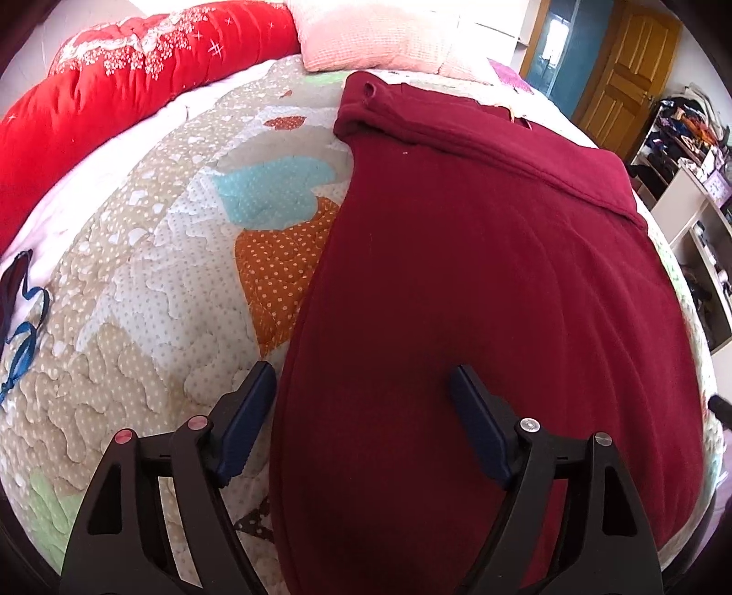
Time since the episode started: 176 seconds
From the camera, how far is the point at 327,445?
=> That's 0.093 m.
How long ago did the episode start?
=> 176 seconds
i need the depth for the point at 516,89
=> The camera is 0.518 m from the point at 516,89.
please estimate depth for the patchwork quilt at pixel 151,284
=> Approximately 0.128 m.
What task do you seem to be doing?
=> Folding a garment on a bed
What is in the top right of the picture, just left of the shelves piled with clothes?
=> It is a brown wooden door.
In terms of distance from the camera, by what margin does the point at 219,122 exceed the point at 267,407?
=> Looks like 0.144 m.
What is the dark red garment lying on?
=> It is lying on a quilted bedspread with colourful patches.
